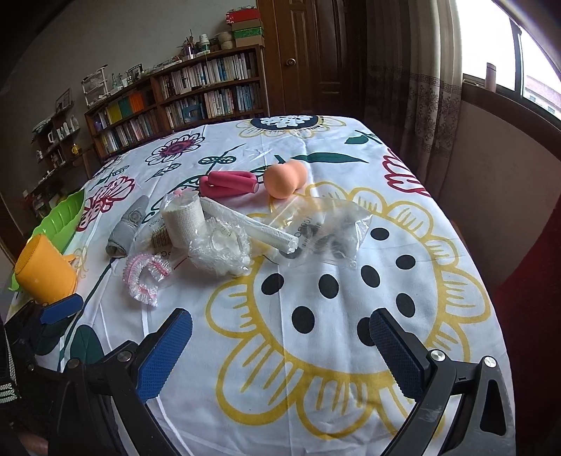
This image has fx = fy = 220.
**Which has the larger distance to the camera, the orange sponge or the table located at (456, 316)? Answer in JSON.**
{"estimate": "orange sponge"}

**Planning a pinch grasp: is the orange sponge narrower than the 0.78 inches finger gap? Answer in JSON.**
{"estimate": false}

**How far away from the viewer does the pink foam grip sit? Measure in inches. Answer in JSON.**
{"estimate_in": 9.1}

